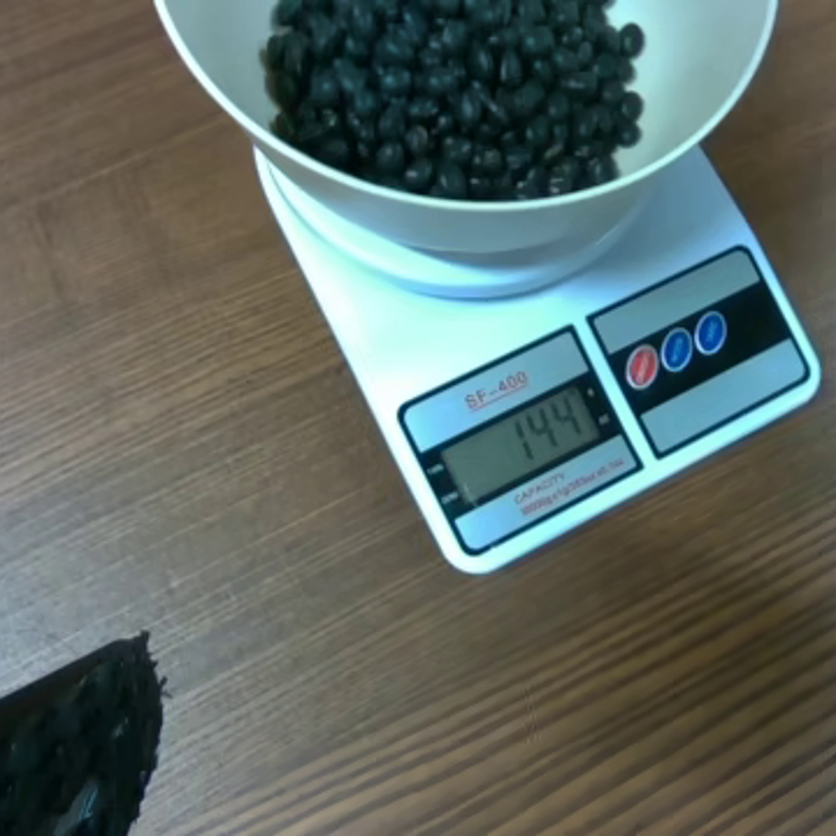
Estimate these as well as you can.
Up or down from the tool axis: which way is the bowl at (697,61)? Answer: up
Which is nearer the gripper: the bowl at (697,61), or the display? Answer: display
